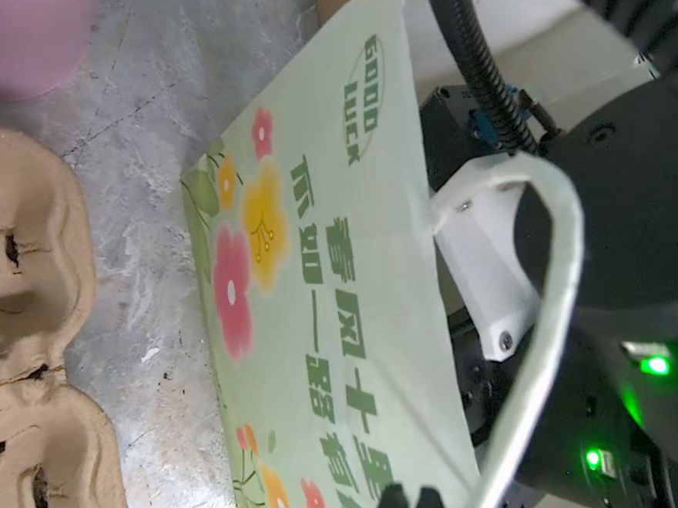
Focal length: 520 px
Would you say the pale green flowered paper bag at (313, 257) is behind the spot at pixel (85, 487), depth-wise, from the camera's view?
no
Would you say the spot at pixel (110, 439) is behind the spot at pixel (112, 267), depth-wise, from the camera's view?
no
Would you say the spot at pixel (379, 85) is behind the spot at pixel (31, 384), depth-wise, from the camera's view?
no
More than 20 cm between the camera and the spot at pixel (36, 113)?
yes
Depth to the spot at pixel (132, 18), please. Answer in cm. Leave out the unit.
36.0
